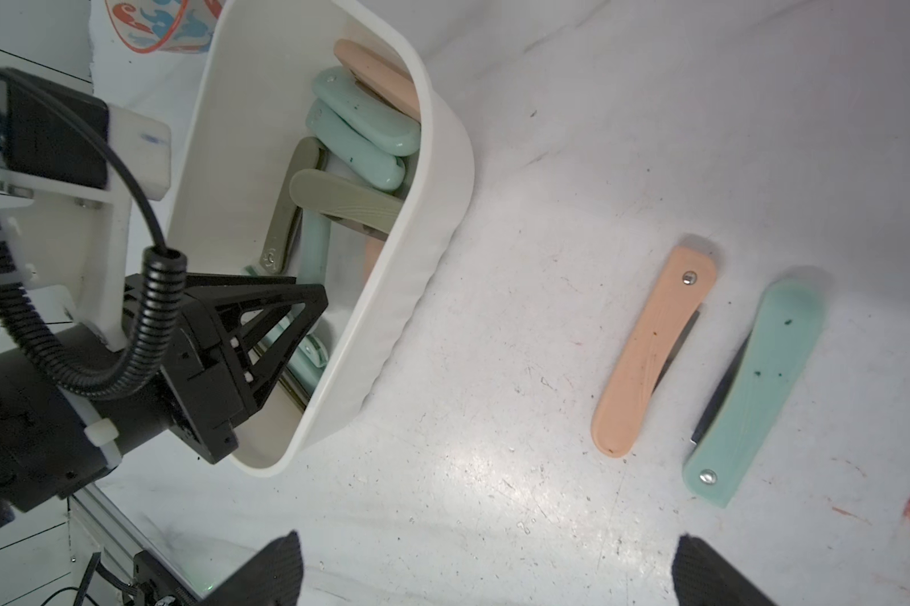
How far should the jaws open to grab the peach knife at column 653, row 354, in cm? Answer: 2.0 cm
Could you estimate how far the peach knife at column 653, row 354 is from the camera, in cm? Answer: 17.8 cm
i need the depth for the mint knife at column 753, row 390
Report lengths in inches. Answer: 6.4 in
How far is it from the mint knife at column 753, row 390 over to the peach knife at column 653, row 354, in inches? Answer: 1.6 in
